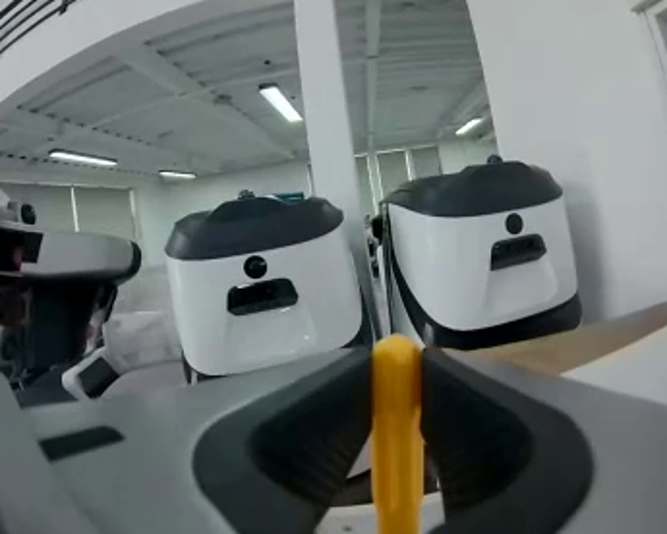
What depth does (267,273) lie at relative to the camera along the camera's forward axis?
718mm

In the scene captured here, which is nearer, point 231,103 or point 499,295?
point 499,295

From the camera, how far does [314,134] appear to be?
1.365 metres

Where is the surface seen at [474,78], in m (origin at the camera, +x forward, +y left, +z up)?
(3.071, -1.847, 2.519)

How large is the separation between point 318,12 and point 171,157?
4898 mm

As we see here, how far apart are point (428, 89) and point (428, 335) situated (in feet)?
13.021

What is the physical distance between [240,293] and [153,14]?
1895mm

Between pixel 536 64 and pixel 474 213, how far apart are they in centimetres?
72.9

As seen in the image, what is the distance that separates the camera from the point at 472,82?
3.211 metres

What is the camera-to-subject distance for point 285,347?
75.1cm

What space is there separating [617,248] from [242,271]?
103.3cm

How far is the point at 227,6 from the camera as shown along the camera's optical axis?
53.19 inches

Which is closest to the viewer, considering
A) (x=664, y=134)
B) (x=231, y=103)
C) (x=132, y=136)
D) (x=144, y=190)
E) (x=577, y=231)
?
(x=664, y=134)

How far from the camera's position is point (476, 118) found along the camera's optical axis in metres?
4.530

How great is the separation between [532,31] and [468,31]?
6.529 ft

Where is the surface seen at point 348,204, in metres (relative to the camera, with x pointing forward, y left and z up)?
(1.407, -0.071, 0.304)

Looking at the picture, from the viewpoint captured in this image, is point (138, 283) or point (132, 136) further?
point (132, 136)

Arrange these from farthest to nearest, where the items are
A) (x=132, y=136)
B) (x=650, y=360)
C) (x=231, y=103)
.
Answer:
(x=132, y=136)
(x=231, y=103)
(x=650, y=360)

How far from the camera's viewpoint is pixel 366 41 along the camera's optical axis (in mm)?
2021

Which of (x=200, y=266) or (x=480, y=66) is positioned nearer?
(x=200, y=266)

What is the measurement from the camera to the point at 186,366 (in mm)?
789

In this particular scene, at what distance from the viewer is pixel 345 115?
1325mm

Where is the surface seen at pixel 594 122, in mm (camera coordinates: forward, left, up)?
(559, -747, 391)
